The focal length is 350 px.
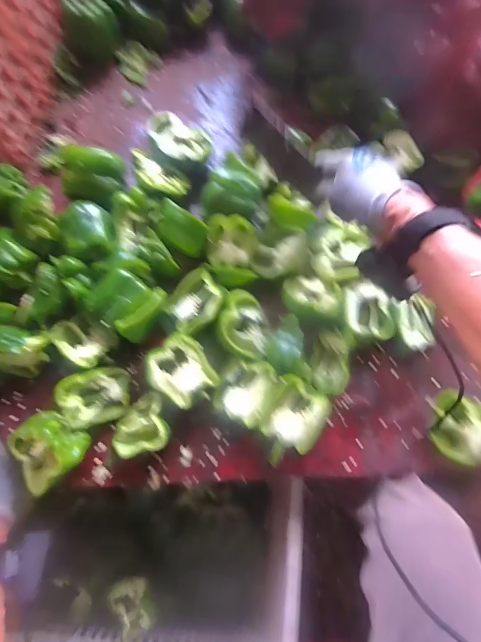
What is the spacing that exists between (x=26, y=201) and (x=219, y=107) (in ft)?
1.396

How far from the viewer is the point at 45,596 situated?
62.8 cm

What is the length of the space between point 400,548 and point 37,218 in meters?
0.677

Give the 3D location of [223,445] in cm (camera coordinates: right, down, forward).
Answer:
(-2.3, 17.2, 49.0)

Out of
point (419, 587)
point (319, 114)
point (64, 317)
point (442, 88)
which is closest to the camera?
point (419, 587)

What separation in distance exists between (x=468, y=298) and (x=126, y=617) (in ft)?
2.249

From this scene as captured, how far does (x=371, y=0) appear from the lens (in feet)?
1.854

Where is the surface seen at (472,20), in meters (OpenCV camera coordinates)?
(0.370, -0.480, 0.566)

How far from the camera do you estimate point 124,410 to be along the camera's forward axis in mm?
492

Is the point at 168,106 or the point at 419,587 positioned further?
the point at 168,106

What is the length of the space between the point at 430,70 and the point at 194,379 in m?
0.676

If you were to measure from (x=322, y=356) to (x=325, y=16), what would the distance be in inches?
23.24

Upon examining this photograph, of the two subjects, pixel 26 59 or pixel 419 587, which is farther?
pixel 26 59

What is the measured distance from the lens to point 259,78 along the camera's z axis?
73.0 cm

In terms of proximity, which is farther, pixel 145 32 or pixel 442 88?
pixel 145 32

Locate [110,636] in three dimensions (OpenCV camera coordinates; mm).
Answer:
(-217, 526, 591)

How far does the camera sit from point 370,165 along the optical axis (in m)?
0.410

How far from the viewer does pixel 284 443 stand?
0.459 meters

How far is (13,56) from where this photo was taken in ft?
1.995

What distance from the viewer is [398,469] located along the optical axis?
0.487 meters

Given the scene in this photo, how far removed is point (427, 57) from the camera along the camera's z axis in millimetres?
622

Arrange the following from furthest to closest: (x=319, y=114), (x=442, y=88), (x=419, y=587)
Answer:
(x=319, y=114) > (x=442, y=88) > (x=419, y=587)

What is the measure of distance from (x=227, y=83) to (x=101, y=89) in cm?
26.6
